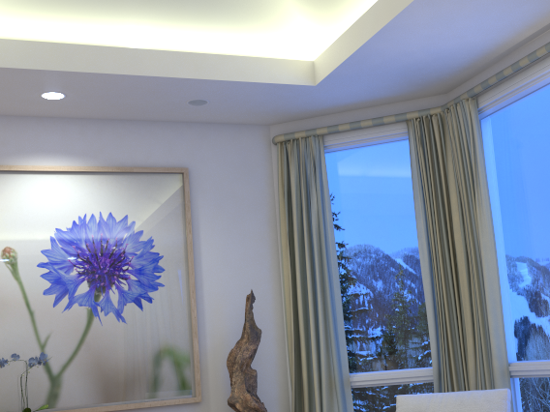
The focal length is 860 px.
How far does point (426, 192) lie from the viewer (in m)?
5.22

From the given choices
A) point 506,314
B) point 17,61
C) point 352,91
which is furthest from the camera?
point 352,91

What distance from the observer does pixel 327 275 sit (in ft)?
17.6

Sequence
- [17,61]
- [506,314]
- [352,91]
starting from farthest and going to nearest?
[352,91], [506,314], [17,61]

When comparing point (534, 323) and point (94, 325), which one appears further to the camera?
point (94, 325)

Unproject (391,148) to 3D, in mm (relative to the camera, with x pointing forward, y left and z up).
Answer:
(5479, -750, 371)

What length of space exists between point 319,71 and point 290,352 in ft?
5.87

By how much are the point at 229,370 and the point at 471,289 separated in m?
1.54

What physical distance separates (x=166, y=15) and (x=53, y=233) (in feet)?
4.78

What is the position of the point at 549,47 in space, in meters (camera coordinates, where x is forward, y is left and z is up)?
(4.20, -1.37, 0.79)

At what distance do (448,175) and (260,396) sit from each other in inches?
71.4

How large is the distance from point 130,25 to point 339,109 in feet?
4.79

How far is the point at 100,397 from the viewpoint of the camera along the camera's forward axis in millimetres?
5087

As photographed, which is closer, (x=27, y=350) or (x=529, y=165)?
(x=529, y=165)

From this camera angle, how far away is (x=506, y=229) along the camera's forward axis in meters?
4.82

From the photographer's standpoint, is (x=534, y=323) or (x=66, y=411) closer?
(x=534, y=323)

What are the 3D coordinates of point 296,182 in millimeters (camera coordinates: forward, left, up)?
(5566, -144, 153)

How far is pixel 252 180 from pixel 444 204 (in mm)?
1287

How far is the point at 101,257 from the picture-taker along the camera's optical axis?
525 cm

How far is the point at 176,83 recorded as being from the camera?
484 centimetres

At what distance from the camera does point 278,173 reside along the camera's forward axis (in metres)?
5.65

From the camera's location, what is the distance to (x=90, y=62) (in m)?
4.61

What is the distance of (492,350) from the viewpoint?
185 inches
